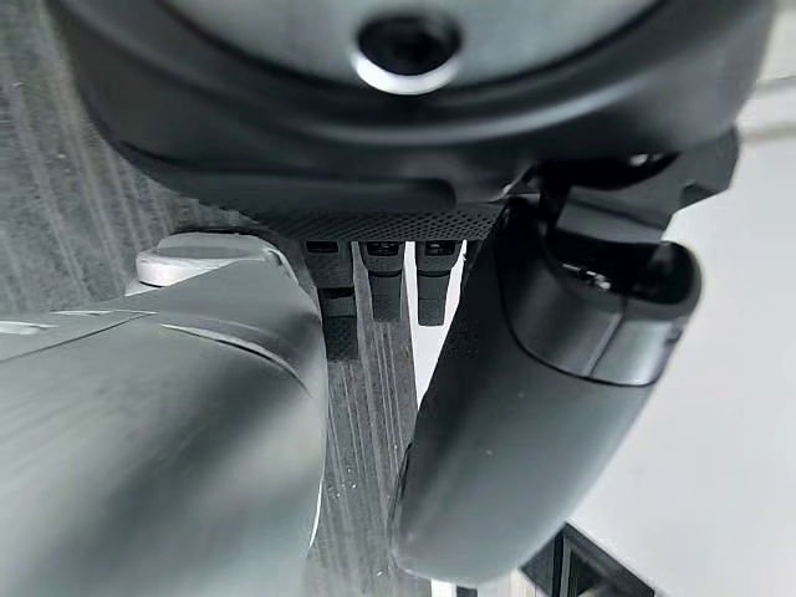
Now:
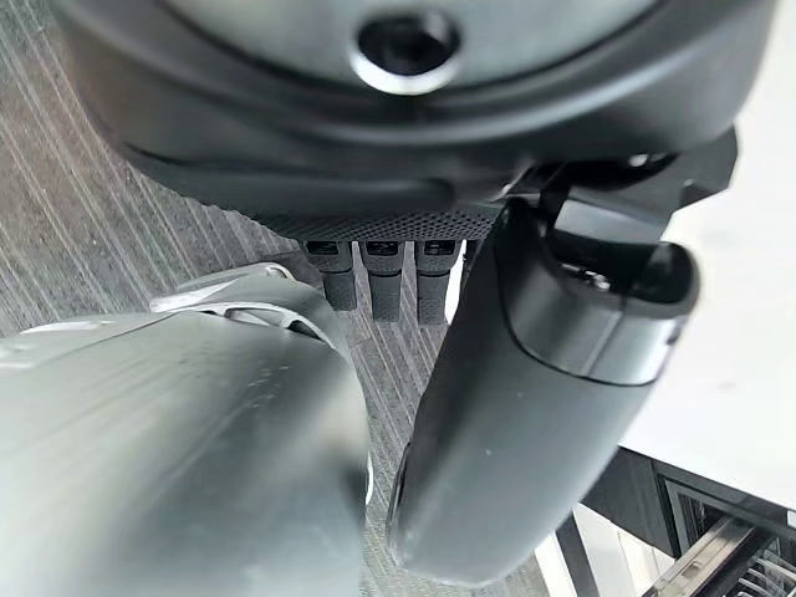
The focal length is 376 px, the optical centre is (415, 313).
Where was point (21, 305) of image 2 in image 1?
out of view
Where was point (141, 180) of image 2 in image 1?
hidden
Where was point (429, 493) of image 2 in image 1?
on the gripper
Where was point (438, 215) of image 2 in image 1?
on the gripper
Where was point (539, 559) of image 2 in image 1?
hidden
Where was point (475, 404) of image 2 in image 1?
on the gripper
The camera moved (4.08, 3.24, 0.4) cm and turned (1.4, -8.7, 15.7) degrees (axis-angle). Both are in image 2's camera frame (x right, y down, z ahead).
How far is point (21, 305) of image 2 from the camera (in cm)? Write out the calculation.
Same point in image 1: out of view, so can't triangulate
Estimated depth ≈ 46.5 cm
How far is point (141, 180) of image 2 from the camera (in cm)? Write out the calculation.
Same point in image 1: hidden, so can't triangulate
Estimated depth ≈ 49.8 cm
